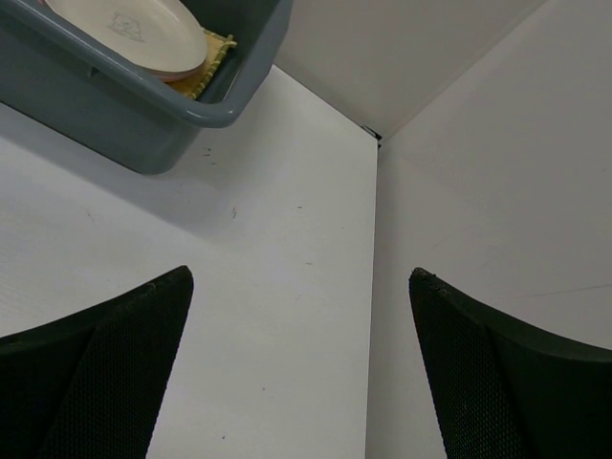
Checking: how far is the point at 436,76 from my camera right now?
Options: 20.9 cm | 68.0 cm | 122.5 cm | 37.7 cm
68.0 cm
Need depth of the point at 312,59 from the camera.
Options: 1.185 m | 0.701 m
0.701 m
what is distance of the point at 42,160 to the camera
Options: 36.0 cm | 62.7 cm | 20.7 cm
36.0 cm
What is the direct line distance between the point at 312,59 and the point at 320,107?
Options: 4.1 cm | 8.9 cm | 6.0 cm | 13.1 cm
8.9 cm
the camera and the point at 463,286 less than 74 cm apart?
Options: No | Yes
Yes
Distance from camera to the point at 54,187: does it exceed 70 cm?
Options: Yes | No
No
